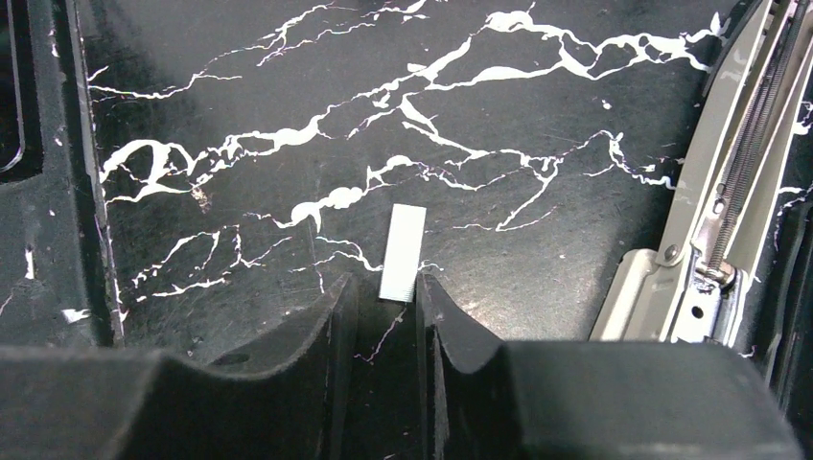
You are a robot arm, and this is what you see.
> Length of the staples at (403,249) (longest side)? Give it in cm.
Around 3.7 centimetres long.
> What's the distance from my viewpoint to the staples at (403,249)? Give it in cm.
Depth: 15.8 centimetres.
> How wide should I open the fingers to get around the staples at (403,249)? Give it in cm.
Best guess: 1.3 centimetres.
